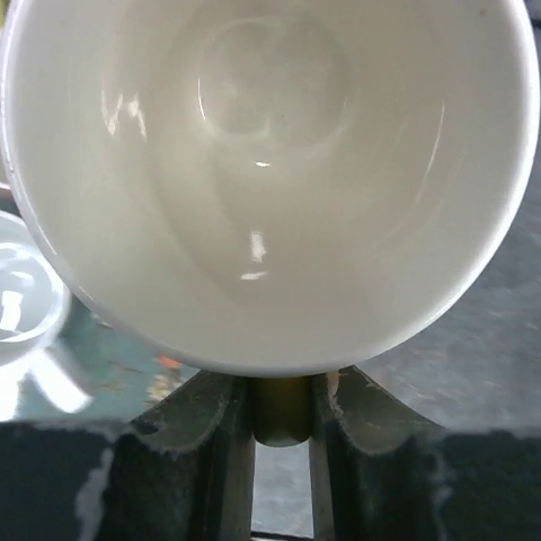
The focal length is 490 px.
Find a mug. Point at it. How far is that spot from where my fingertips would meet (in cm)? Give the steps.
Where the fingertips would meet: pixel (281, 333), depth: about 14.9 cm
Mug: pixel (268, 151), depth: about 11.7 cm
Ahead = object depth - fingertip depth = 11.7 - 14.9 = -3.2 cm
Right of the fingertips: about -0.3 cm
Down from the fingertips: about -4.7 cm
Total distance = sqrt(ahead^2 + right^2 + down^2) = sqrt((-3.2)^2 + (-0.3)^2 + (-4.7)^2) = 5.7 cm
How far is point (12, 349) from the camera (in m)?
0.290
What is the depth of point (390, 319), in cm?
8.5
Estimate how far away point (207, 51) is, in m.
0.110
